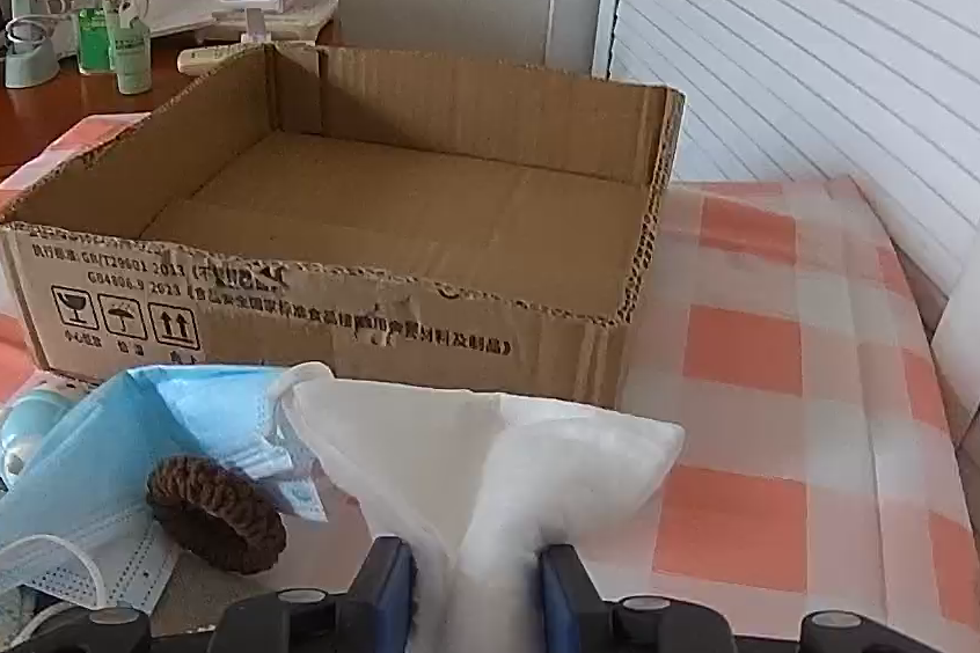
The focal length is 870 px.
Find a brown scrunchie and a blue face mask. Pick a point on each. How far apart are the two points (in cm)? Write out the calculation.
Brown scrunchie: pixel (205, 506), depth ≈ 25.2 cm
Blue face mask: pixel (77, 532), depth ≈ 24.0 cm
Difference in the image plane ≈ 3.9 cm
Depth difference = 25.2 - 24.0 = 1.2 cm
Straight-line distance = sqrt(difference in the image plane^2 + depth difference^2) = sqrt(3.9^2 + 1.2^2) = 4.1 cm
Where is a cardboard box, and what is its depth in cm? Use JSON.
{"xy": [379, 213], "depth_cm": 44.9}
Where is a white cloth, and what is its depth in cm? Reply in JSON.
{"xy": [482, 479], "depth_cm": 15.2}
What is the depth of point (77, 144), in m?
0.541
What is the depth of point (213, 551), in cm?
26.5
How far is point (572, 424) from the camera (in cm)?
16.1
